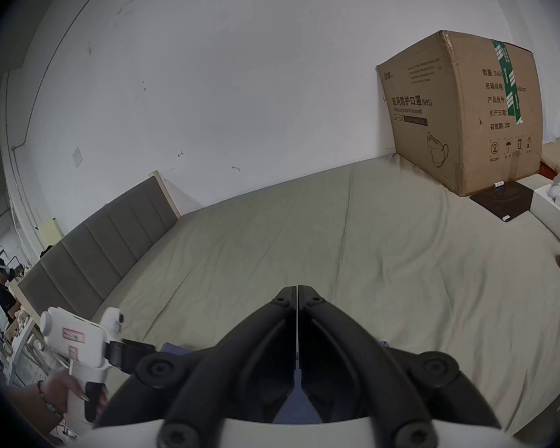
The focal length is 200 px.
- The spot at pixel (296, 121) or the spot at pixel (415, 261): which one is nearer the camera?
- The spot at pixel (415, 261) is the nearer one.
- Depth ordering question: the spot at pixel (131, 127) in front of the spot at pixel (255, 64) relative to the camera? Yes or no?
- no
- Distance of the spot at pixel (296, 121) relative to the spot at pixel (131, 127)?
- Straight line: 1191 mm.
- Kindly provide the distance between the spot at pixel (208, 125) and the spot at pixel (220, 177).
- Approximately 329 mm.
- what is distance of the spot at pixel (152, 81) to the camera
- Depth: 867 mm.
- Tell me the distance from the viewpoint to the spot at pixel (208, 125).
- Maybe 1007 mm.
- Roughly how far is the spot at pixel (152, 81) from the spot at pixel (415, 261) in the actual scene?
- The distance is about 1596 mm.
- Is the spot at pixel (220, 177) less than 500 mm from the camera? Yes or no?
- no
